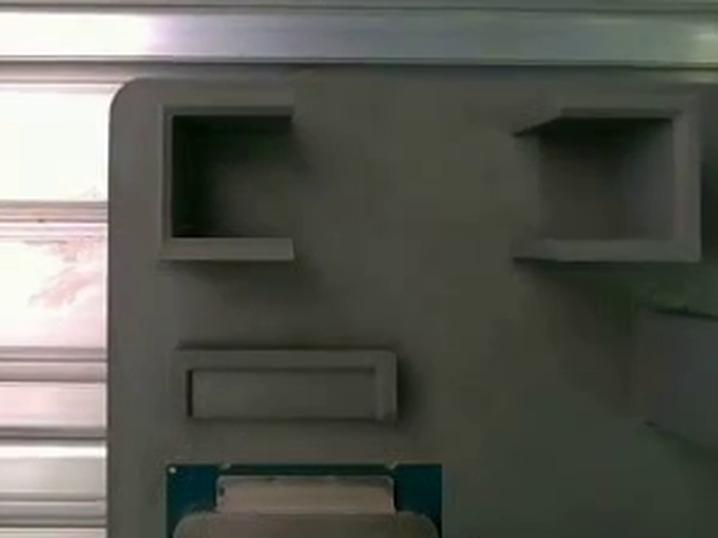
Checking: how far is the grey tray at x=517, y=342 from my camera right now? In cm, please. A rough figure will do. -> ~26 centimeters
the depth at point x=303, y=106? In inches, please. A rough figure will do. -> ~10 inches
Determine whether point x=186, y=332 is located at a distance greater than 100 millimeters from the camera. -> yes
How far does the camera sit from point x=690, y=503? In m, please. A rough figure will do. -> ~0.27 meters
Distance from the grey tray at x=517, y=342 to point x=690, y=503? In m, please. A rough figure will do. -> ~0.06 meters
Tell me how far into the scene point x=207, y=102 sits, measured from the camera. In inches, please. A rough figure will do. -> ~8 inches
